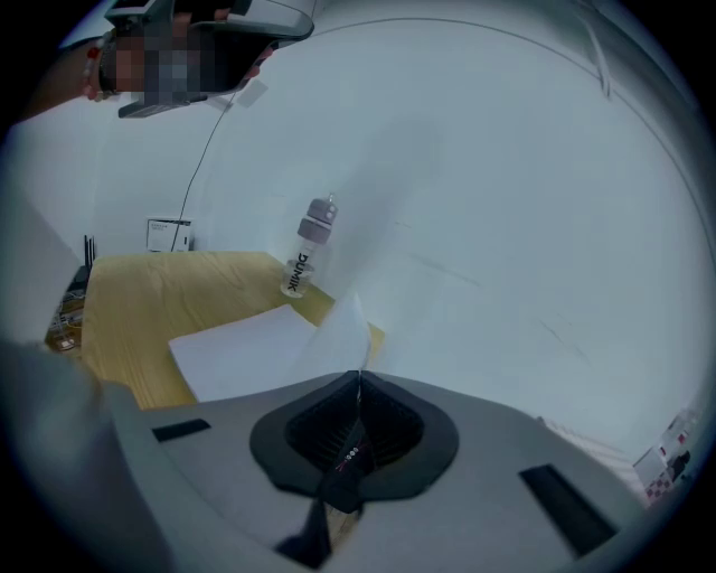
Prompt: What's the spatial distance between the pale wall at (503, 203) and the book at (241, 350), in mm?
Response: The real-world distance between the pale wall at (503, 203) and the book at (241, 350) is approximately 669 mm.

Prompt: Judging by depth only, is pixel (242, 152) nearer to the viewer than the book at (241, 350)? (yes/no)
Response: No

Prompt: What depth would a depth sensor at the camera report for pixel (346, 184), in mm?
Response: From the lens, pixel (346, 184) is about 503 mm away.

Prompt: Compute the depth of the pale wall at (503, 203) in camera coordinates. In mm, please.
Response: The pale wall at (503, 203) has a depth from the camera of 343 mm.

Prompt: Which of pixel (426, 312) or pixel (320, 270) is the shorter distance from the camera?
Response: Comparing pixel (426, 312) with pixel (320, 270), the nearer to the camera is pixel (426, 312).

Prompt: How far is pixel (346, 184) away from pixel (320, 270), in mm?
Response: The 3D distance between pixel (346, 184) and pixel (320, 270) comes to 306 mm.

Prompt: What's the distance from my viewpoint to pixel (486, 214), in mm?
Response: In this image, the depth of pixel (486, 214) is roughly 369 mm.

